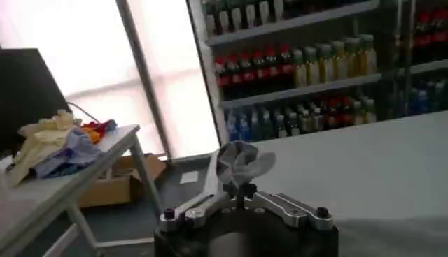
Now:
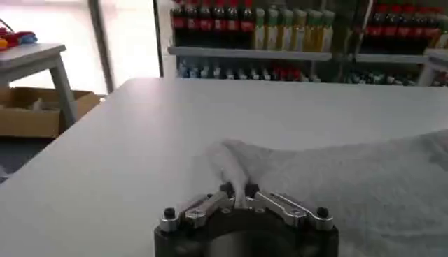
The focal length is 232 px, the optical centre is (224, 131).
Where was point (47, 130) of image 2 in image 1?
[121, 195]
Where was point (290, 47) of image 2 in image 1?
[335, 77]
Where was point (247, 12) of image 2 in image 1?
[286, 56]
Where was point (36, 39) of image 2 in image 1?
[116, 124]
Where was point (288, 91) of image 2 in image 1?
[368, 136]
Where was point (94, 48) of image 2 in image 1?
[149, 115]
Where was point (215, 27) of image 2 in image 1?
[258, 76]
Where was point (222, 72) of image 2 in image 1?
[271, 114]
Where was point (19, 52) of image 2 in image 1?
[109, 141]
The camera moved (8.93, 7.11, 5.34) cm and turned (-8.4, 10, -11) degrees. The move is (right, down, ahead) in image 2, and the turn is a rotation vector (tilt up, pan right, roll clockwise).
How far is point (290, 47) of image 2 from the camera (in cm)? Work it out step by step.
Same point in image 1: (335, 77)
Lens distortion: small
Corrected for the turn = (335, 77) rotated by (8.4, -10, 11) degrees = (303, 63)
Shift in y = 63 - 47 = 16 px
Pixels from centre = 63 - 131 = -68 px
Depth = (focal length · move down - pixels from centre · move ahead) / shift = (232 · 7.11 - (-68) · 5.34) / 16 = (1649.52 - (-363.12)) / 16 = 2012.64 / 16 = 125.8 cm
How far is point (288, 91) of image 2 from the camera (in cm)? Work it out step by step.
Same point in image 1: (368, 136)
Lens distortion: small
Corrected for the turn = (368, 136) rotated by (8.4, -10, 11) degrees = (317, 124)
Shift in y = 124 - 91 = 33 px
Pixels from centre = 124 - 131 = -7 px
Depth = (focal length · move down - pixels from centre · move ahead) / shift = (232 · 7.11 - (-7) · 5.34) / 33 = (1649.52 - (-37.38)) / 33 = 1686.9 / 33 = 51.1 cm
